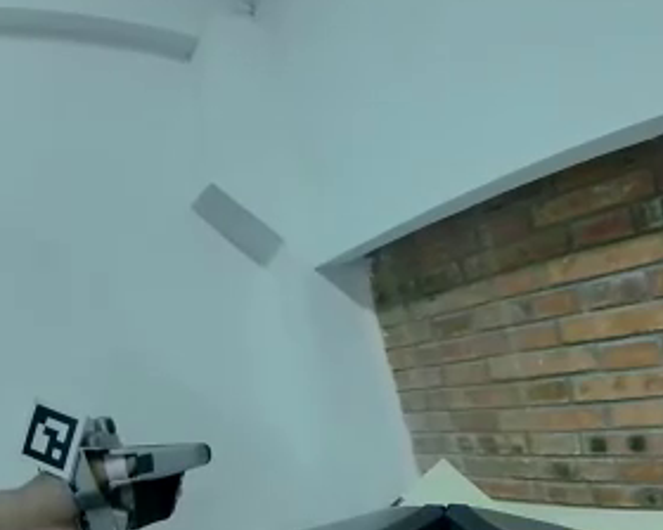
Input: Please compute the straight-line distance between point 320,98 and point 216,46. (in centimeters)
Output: Approximately 37.4 centimeters.
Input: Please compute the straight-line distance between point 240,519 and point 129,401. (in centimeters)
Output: Approximately 35.2 centimeters.
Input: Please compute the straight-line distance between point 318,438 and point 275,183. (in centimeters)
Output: Approximately 62.4 centimeters.
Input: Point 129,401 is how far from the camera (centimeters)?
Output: Depth: 72.5 centimeters.
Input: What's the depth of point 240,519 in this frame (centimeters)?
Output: Roughly 70.9 centimeters from the viewpoint.
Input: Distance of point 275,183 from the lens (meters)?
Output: 0.923 meters, roughly.
